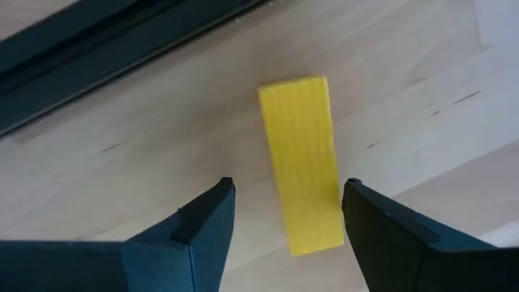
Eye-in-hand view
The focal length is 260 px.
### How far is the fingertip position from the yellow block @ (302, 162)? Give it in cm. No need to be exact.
2 centimeters

